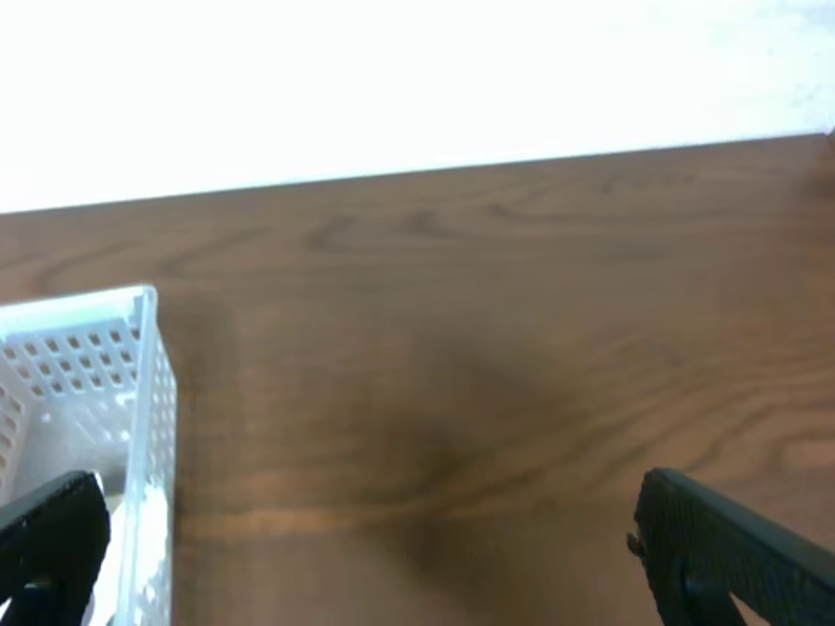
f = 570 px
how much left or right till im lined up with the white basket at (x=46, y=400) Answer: 0.220 metres to the left
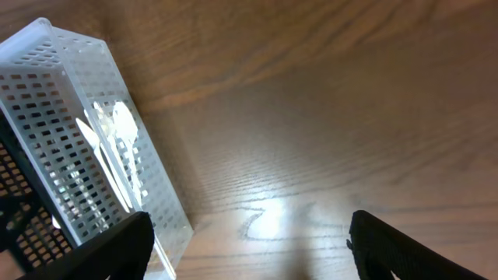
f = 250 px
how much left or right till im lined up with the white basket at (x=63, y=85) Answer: 0.278 metres to the left
